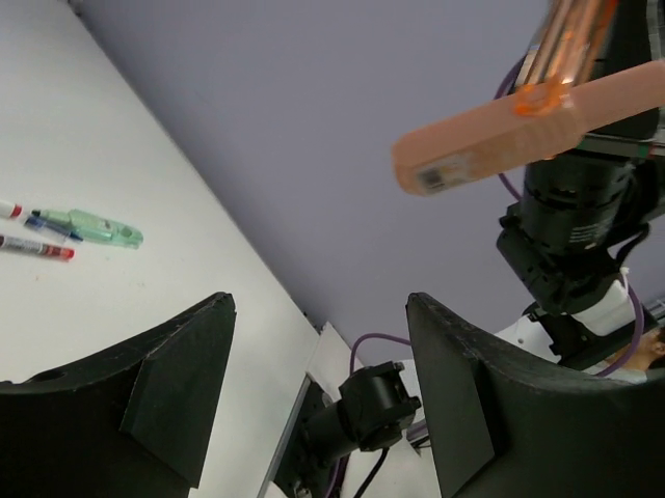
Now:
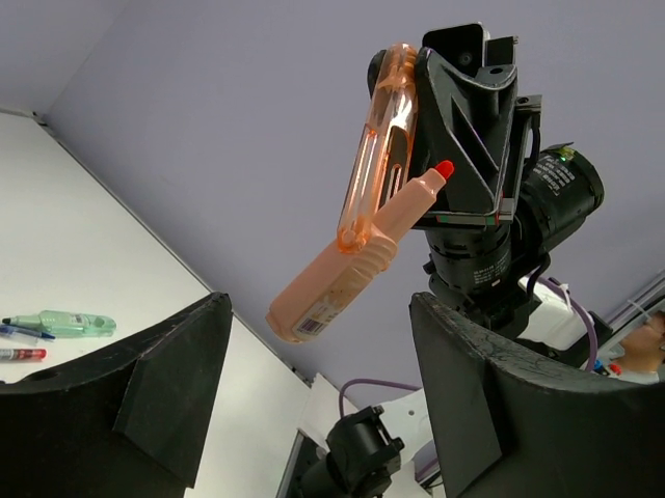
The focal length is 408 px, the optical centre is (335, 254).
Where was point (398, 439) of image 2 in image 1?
[416, 398]
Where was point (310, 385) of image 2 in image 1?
[319, 332]
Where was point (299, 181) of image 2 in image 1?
[342, 121]
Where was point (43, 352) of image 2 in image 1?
[71, 252]
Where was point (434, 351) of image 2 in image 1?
on the gripper
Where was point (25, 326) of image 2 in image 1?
[54, 222]
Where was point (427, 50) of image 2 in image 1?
moved
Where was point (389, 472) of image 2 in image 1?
[400, 428]
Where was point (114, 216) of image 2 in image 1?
[145, 126]
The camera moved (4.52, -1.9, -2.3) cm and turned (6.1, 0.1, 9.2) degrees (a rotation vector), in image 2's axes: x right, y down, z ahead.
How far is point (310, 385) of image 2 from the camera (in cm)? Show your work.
Match in image 1: (319, 332)
Lens distortion: small
Corrected for the turn = (319, 332) rotated by (-6.1, -0.1, -9.2) degrees = (334, 380)
Disparity in x = 334 - 310 = 24 px
Pixels from centre = 334 - 335 = -1 px
Depth = (focal length · move right - pixels from centre · move ahead) / disparity = (408 · 4.52 - (-1) · (-2.3)) / 24 = (1844.16 - 2.3) / 24 = 1841.86 / 24 = 76.7 cm
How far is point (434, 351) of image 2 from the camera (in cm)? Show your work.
Match in image 1: it moves with the camera, so can't triangulate
Estimated depth ≈ 11.8 cm
